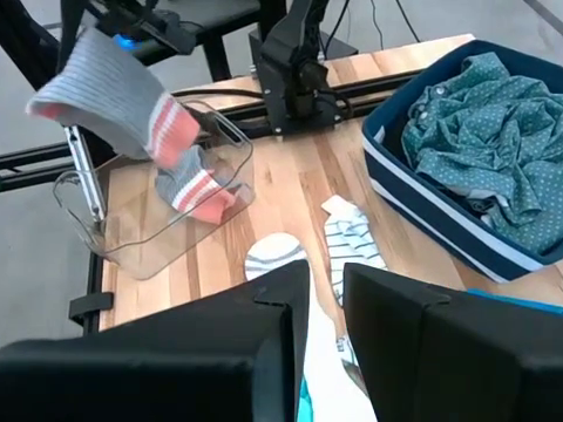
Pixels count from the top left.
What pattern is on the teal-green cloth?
Small white dots
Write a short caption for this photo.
Robot arms sorting socks on a wooden table.
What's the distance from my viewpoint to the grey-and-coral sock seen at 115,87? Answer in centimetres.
37.6 centimeters
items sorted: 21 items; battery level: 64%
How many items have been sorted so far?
21 items
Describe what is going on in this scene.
A robot workspace with a wooden tabletop holds several socks, a clear container and a fabric bin with a green cloth inside. Another robot arm at the upper left is holding a grey and coral sock above the clear container, where a similar sock already lies. Dark gripper jaws fill the bottom of the view, close to more socks on the table.
